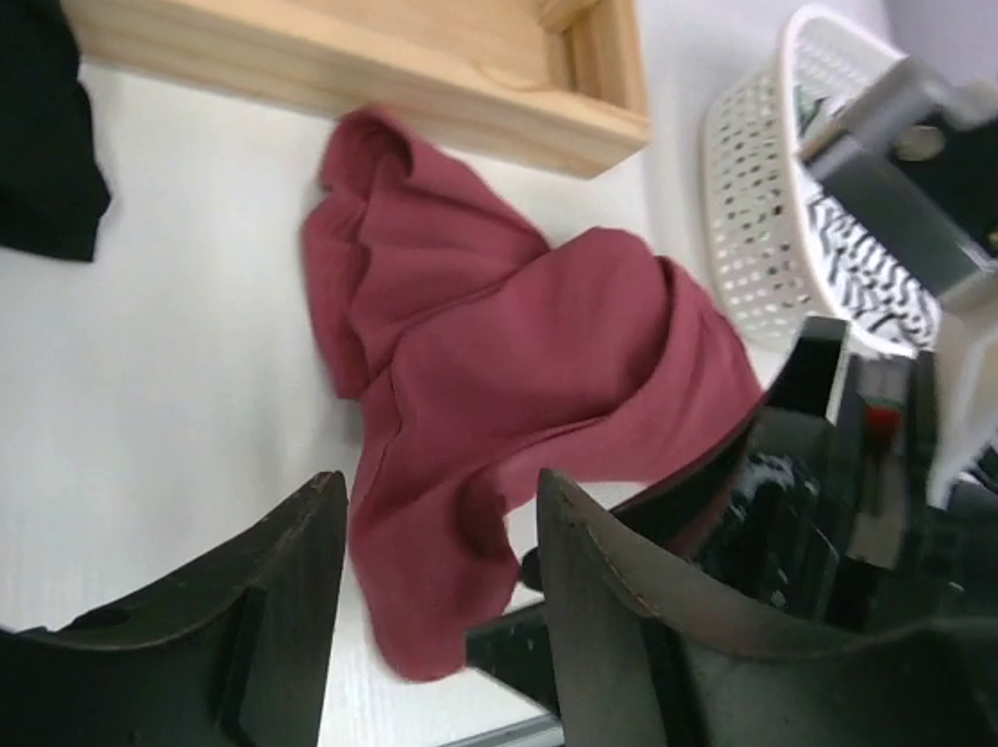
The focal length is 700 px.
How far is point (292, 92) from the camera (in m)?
0.33
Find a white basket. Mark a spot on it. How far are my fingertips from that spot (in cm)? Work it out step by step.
Where the fingertips would meet: pixel (439, 489), depth ≈ 14.9 cm
White basket: pixel (769, 281), depth ≈ 43.5 cm
Ahead = object depth - fingertip depth = 43.5 - 14.9 = 28.6 cm
Right of the fingertips ≈ 20.9 cm
Down from the fingertips ≈ -9.3 cm
Distance = √(ahead² + right² + down²) = √(28.6² + 20.9² + (-9.3)²) = 36.6 cm
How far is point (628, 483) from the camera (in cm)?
35.8
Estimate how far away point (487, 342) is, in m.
0.33
